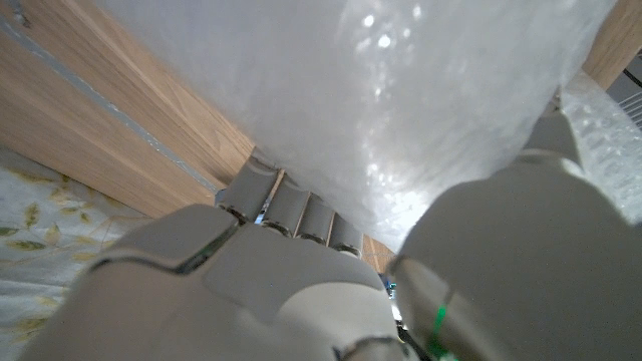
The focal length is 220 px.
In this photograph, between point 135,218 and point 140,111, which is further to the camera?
point 135,218

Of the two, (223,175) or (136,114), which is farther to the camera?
(223,175)

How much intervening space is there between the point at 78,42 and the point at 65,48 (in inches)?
0.73

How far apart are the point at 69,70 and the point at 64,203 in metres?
0.29

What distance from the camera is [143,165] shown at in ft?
1.11

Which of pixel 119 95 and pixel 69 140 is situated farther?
pixel 69 140

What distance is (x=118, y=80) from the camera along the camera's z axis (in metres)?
0.21

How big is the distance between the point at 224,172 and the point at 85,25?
0.616ft

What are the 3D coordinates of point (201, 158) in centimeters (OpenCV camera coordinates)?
(-17.2, -3.8, 30.9)

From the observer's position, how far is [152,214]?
499mm

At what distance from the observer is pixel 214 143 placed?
0.28 meters

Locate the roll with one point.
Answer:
(401, 101)

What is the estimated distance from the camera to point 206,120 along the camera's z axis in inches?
9.70

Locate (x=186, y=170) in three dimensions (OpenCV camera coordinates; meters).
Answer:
(-0.211, -0.025, 0.338)

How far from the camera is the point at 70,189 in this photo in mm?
389

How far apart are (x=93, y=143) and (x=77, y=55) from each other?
0.15 m

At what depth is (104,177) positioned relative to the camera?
15.11 inches

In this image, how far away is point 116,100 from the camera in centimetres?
23.7
